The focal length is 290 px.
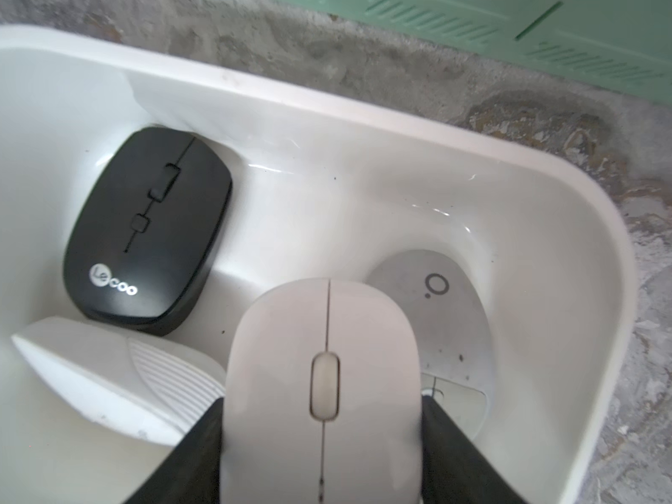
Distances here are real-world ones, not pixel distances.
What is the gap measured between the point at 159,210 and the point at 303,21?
0.113m

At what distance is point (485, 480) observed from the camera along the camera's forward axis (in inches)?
2.61

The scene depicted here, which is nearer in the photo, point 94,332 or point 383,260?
point 94,332

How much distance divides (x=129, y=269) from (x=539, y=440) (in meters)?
0.188

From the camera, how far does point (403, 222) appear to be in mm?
158

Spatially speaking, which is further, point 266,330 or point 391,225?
point 391,225

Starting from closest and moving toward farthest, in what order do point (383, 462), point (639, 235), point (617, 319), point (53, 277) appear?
point (383, 462), point (617, 319), point (53, 277), point (639, 235)

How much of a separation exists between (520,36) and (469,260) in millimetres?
102

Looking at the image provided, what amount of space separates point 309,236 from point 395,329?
0.285 feet

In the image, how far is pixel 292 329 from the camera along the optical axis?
0.076 m

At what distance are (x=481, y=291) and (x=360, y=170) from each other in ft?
0.304

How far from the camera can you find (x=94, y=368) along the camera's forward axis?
109mm

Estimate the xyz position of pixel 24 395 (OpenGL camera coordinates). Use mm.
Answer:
(-132, -56, -116)

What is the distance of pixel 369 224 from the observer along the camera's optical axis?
0.158 m

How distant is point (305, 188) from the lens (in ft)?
0.501

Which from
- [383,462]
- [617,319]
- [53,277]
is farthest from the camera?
[53,277]

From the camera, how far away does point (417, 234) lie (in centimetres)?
15.9

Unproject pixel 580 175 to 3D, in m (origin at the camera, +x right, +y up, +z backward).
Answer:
(0.083, 0.024, -0.099)

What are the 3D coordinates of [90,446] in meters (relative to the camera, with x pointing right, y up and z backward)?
(-0.111, -0.082, -0.125)

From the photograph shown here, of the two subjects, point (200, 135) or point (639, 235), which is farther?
point (639, 235)

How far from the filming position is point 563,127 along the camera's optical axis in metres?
0.157

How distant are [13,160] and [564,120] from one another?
250mm

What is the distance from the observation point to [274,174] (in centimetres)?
15.1
